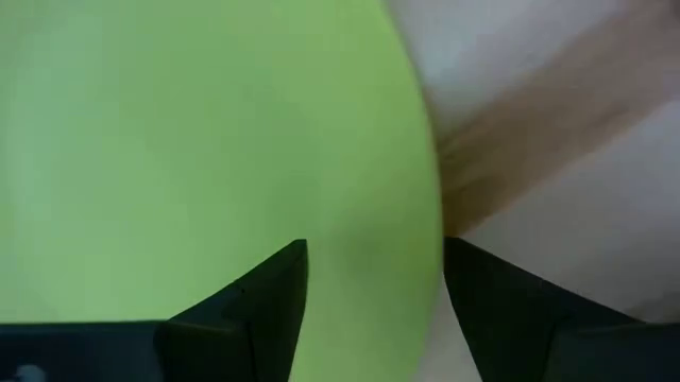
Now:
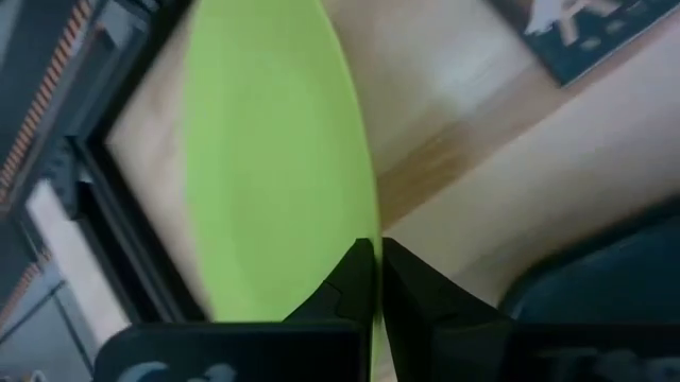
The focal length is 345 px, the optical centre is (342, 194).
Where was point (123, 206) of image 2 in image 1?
out of view
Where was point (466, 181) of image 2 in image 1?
[519, 223]
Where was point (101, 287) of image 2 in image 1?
out of view
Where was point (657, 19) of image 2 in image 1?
out of view
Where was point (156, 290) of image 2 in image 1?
out of view
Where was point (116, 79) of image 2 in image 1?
out of view
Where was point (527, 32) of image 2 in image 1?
out of view
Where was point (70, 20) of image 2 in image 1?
out of view
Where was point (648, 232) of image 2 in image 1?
out of view
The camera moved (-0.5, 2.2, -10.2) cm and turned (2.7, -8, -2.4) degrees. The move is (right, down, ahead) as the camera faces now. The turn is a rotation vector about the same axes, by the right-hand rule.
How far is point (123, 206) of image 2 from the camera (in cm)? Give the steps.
In image 1: out of view, so can't triangulate
Estimated depth ~ 31.3 cm
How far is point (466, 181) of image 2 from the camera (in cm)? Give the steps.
In image 1: (519, 223)
Lens distortion: small
Corrected for the turn = (519, 223) rotated by (-2.7, 8, 2.4) degrees = (584, 252)
Shift in x = 584 - 466 = 118 px
Pixels from centre = 584 - 342 = 242 px
Depth = (focal length * move right - pixels from centre * move ahead) / shift = (345 * (-0.5) - 242 * (-10.2)) / 118 = (-172.5 - (-2468.4)) / 118 = 2295.9 / 118 = 19.5 cm
